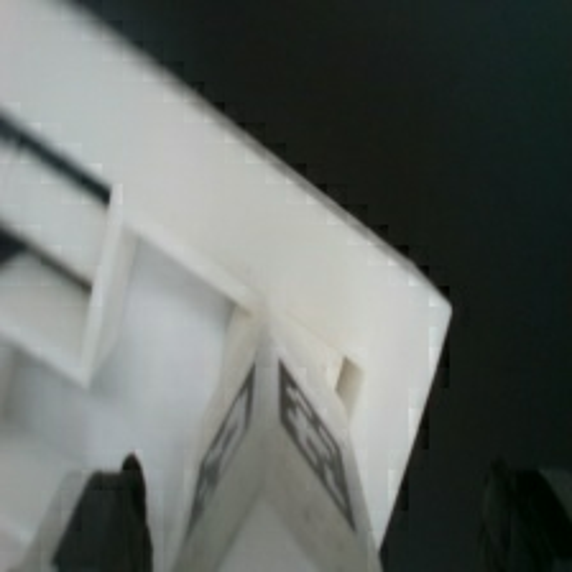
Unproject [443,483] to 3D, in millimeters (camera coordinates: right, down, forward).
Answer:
(60, 44, 158)

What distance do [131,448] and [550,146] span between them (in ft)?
0.522

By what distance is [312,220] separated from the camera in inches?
4.37

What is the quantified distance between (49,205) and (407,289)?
0.341 ft

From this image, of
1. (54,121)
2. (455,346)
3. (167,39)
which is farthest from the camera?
(455,346)

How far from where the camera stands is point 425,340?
0.117 meters

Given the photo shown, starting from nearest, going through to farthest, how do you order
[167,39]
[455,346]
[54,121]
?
1. [54,121]
2. [167,39]
3. [455,346]

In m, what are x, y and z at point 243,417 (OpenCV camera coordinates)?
(-0.009, 0.015, 0.080)

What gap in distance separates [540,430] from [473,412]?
0.027 meters

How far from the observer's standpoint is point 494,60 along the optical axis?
13.6cm

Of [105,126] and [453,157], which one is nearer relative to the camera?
[105,126]

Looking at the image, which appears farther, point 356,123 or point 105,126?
point 356,123

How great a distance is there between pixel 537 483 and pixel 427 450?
0.085 m

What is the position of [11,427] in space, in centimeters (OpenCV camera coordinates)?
(-9.6, 2.9, 14.0)

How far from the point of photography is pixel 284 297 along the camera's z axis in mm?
114

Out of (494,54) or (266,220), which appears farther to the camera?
(494,54)

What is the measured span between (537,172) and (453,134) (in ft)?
0.105

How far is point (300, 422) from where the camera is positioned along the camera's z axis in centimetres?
8.1

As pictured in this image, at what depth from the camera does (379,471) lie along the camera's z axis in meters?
0.122

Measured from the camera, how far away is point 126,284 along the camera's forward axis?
0.434 feet

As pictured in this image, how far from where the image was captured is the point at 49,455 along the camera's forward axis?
140 millimetres

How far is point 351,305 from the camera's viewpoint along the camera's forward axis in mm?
115

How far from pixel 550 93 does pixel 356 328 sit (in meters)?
0.086
